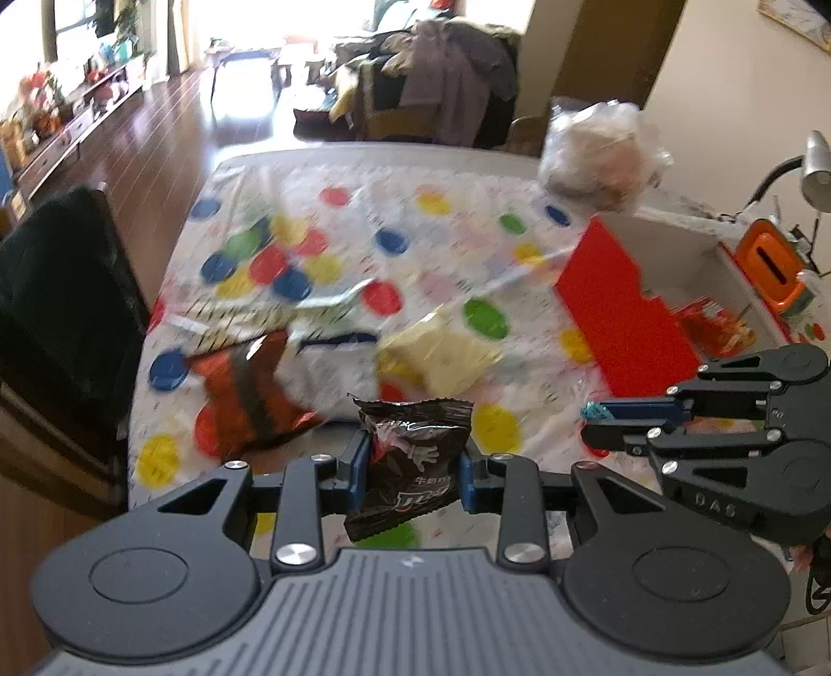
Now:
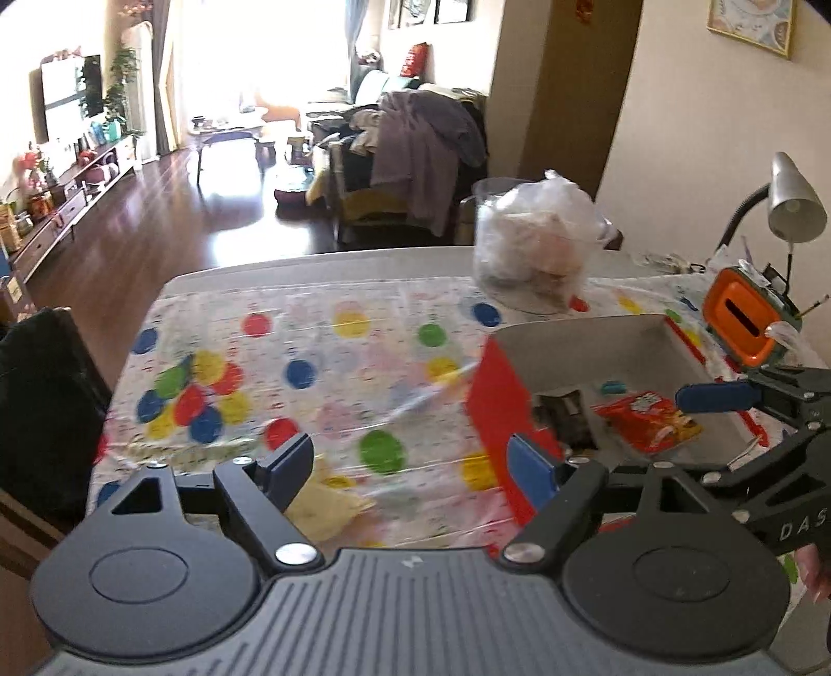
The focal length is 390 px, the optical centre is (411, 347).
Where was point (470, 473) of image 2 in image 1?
[570, 346]
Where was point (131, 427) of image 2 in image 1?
[195, 289]
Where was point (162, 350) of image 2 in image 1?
[227, 216]
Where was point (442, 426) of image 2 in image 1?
[537, 302]
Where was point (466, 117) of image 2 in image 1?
[501, 52]
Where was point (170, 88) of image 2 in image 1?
[185, 9]
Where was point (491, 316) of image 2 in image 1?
[562, 218]
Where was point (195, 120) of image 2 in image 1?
[212, 39]
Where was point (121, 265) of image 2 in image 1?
[130, 179]
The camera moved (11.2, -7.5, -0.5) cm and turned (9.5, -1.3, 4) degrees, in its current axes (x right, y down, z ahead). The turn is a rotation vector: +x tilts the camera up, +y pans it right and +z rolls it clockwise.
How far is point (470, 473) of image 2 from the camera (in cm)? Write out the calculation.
In image 1: (570, 346)
Lens distortion: too large to triangulate
Estimated depth ≈ 37.0 cm
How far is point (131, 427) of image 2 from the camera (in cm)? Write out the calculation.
In image 1: (195, 289)
Lens distortion: too large to triangulate
Estimated depth ≈ 35.1 cm
